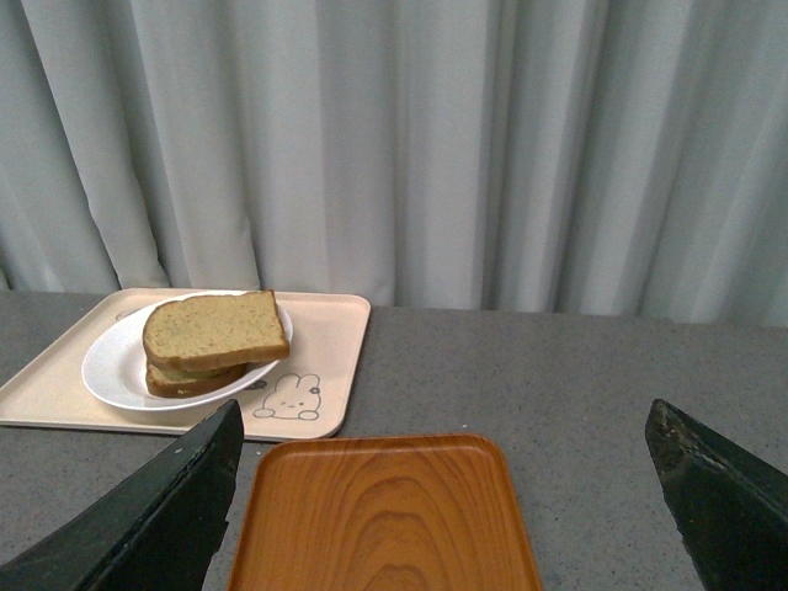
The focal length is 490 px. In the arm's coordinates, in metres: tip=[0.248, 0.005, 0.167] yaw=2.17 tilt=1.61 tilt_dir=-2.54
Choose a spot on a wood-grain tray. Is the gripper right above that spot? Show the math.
Wood-grain tray: pixel (378, 511)
Spot straight below the gripper: below the picture
Offset right in the picture ≈ -0.030 m
Offset up in the picture ≈ 0.196 m
Picture right, in the arm's axes = (cos(yaw), sin(yaw)) = (cos(2.17), sin(2.17)) = (-0.564, 0.826)
Picture up, in the arm's axes = (-sin(yaw), cos(yaw)) = (-0.826, -0.564)
Move = offset right × picture right + offset up × picture up = -0.030 × (-0.564, 0.826) + 0.196 × (-0.826, -0.564) = (-0.145, -0.135) m
Target = tip + move = (0.248, 0.005) + (-0.145, -0.135) = (0.103, -0.130) m
Length of the move = √((-0.145)² + (-0.135)²) = 0.198 m
Lined up (within 0.02 m)? 0.198 ≥ 0.02, so no
